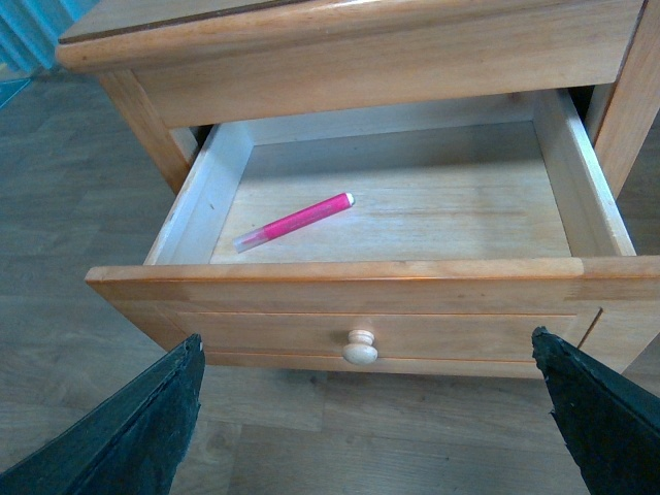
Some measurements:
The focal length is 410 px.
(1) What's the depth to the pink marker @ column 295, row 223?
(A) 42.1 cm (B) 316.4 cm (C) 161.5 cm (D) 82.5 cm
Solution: (A)
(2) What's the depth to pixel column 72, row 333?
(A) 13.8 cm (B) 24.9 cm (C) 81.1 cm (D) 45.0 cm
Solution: (C)
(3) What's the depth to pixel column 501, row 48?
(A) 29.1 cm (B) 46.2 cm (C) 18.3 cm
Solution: (A)
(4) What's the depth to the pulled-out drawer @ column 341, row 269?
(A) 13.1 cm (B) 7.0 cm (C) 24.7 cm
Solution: (C)
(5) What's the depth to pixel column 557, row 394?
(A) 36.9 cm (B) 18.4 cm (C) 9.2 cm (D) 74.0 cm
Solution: (C)
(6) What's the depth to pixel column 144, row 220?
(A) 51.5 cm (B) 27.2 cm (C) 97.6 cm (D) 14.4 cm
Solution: (C)
